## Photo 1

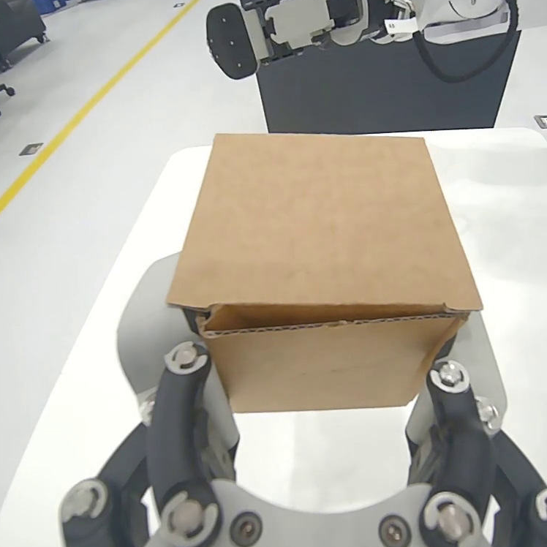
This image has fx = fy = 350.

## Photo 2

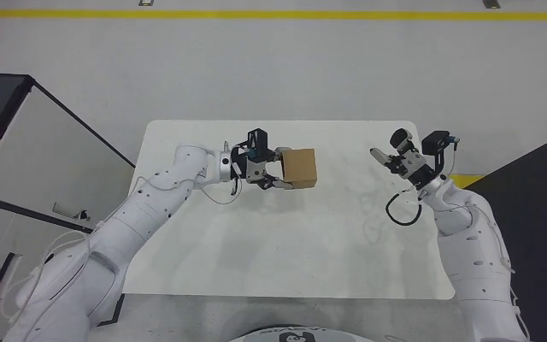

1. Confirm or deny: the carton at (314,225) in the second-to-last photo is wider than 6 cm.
yes
